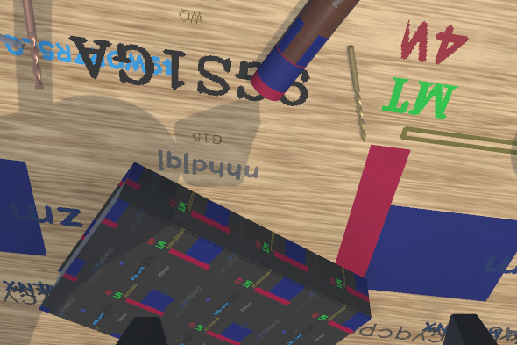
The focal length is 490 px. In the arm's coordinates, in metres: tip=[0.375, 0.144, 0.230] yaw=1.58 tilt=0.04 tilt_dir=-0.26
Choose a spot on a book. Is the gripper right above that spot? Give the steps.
Book: pixel (201, 274)
Going straight down, the gripper lands at: (305, 49)
Gap right in the image ≈ -0.064 m
Gap up in the image ≈ -0.144 m
Image right, in the arm's axes = (cos(yaw), sin(yaw)) = (cos(1.58), sin(1.58)) = (-0.009, 1.000)
Image up, in the arm's axes = (-sin(yaw), cos(yaw)) = (-1.000, -0.009)
Move = gap right * image right + gap up * image up = -0.064 * (-0.009, 1.000) + (-0.144) * (-1.000, -0.009) = (0.145, -0.063) m
Goal = tip + move = (0.375, 0.144) + (0.145, -0.063) = (0.520, 0.081) m
Distance to move = sqrt(0.145^2 + (-0.063)^2) = 0.158 m
Lined up (within 0.02 m)? 0.158 >= 0.02, so no
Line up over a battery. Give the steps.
Battery: pixel (305, 36)
Going straight down, the gripper lands at: (305, 49)
Gap right in the image ≈ 0.000 m
Gap up in the image ≈ 0.007 m
Image right, in the arm's axes = (cos(yaw), sin(yaw)) = (cos(1.58), sin(1.58)) = (-0.009, 1.000)
Image up, in the arm's axes = (-sin(yaw), cos(yaw)) = (-1.000, -0.009)
Move = gap right * image right + gap up * image up = 0.000 * (-0.009, 1.000) + 0.007 * (-1.000, -0.009) = (-0.007, 0.000) m
Goal = tip + move = (0.375, 0.144) + (-0.007, 0.000) = (0.368, 0.144) m
Distance to move = sqrt((-0.007)^2 + 0.000^2) = 0.007 m
Lined up before the move (within 0.02 m)? 0.007 < 0.02, so yes
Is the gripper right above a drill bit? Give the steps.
Drill bit: pixel (357, 89)
Going straight down, the gripper lands at: (305, 49)
Gap right in the image ≈ 0.027 m
Gap up in the image ≈ -0.030 m
Image right, in the arm's axes = (cos(yaw), sin(yaw)) = (cos(1.58), sin(1.58)) = (-0.009, 1.000)
Image up, in the arm's axes = (-sin(yaw), cos(yaw)) = (-1.000, -0.009)
Move = gap right * image right + gap up * image up = 0.027 * (-0.009, 1.000) + (-0.030) * (-1.000, -0.009) = (0.030, 0.027) m
Goal = tip + move = (0.375, 0.144) + (0.030, 0.027) = (0.405, 0.171) m
Distance to move = sqrt(0.030^2 + 0.027^2) = 0.040 m
Lined up (within 0.02 m)? 0.040 >= 0.02, so no
